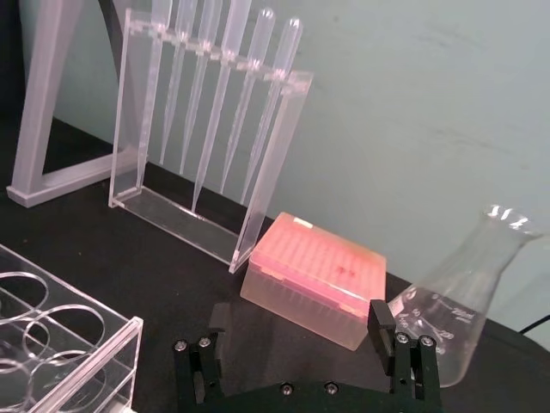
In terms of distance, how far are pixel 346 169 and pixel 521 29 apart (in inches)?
13.76

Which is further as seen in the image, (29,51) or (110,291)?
(29,51)

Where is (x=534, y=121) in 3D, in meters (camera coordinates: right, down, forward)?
(0.437, -0.143, 0.563)

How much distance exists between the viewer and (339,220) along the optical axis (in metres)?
0.740

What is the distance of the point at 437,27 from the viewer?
21.61 inches

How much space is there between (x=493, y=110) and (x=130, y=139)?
1.898 ft

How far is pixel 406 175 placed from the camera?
661mm

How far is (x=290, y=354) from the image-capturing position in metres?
0.278

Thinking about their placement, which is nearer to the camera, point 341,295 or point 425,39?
point 341,295

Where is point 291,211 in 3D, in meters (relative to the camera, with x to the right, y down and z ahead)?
(0.039, 0.010, 0.766)

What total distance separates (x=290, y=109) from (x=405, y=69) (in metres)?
0.410

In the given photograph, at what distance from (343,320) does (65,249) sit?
25.3cm

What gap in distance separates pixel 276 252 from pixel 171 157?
23.80 inches

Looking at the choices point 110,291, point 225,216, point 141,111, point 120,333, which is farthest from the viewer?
point 225,216

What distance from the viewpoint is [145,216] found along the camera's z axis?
36.6 cm

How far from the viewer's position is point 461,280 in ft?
0.884

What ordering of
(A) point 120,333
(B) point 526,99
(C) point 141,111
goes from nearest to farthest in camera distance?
(A) point 120,333
(C) point 141,111
(B) point 526,99

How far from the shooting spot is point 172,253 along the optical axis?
0.337 meters

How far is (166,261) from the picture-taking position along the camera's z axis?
32.5 centimetres

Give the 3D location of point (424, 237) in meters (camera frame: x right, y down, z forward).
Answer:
(0.316, 0.065, 0.708)

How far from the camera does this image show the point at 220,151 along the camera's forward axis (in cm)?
76.9

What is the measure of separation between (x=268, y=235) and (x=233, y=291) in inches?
2.45

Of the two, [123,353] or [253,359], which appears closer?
[123,353]
